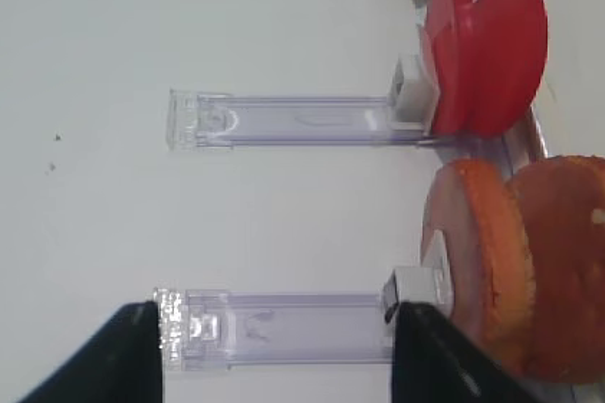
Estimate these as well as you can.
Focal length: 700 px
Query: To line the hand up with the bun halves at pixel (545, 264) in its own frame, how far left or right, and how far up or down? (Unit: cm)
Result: right 11.2 cm, then down 7.2 cm
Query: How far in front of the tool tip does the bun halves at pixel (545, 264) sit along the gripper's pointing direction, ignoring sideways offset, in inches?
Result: 5.9 in
